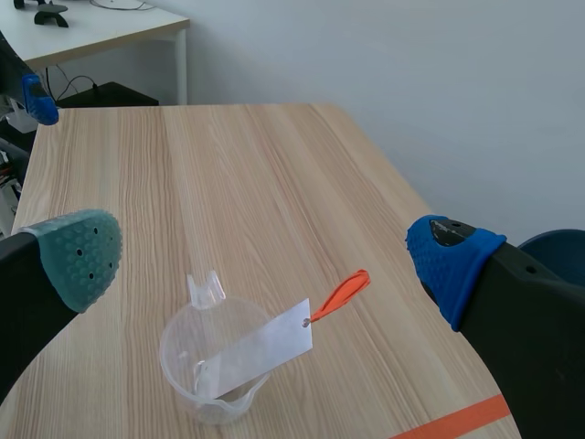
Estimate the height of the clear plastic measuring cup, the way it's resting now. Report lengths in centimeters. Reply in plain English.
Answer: It's 8.6 centimetres tall.
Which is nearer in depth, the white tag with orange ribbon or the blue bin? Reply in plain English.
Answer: The white tag with orange ribbon, I think.
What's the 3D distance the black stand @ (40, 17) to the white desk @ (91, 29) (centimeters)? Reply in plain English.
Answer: It comes to 11.3 centimetres.
